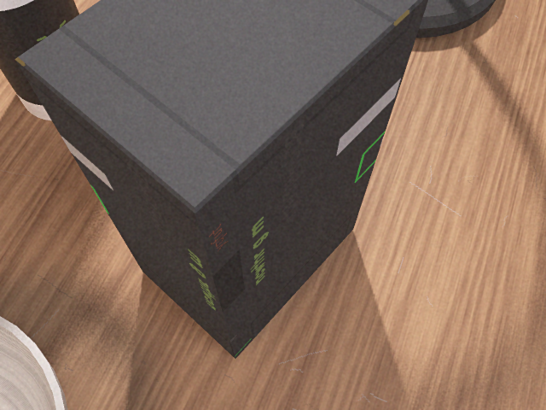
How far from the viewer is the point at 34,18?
10.40 inches

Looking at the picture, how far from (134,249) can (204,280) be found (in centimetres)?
8.2

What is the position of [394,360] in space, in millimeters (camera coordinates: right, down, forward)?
(59, 76, 267)

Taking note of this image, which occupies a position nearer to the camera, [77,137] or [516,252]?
[77,137]

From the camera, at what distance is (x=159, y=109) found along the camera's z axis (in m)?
0.135

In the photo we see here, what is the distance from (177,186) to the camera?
0.125 m

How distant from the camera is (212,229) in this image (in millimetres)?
137

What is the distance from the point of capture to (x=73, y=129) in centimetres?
15.3

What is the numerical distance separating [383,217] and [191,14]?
18.4cm

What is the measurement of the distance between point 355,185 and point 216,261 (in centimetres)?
9.7

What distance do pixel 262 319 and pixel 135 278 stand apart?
7.5 centimetres

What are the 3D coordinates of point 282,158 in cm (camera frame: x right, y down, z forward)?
(0.3, -1.2, 14.4)

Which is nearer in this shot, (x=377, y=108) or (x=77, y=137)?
(x=77, y=137)

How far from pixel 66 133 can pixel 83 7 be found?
246mm

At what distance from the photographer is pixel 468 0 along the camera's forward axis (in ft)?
1.157

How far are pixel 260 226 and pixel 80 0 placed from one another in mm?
287

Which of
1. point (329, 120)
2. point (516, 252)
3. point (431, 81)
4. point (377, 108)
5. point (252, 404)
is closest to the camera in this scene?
point (329, 120)

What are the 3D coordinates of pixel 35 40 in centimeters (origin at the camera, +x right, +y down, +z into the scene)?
(-11.9, -8.2, 27.4)

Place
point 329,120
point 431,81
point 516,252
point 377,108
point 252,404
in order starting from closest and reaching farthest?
1. point 329,120
2. point 377,108
3. point 252,404
4. point 516,252
5. point 431,81

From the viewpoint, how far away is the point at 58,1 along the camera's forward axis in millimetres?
271

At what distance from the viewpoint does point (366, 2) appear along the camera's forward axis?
152 mm

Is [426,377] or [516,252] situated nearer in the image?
[426,377]

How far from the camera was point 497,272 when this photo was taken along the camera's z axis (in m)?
0.288
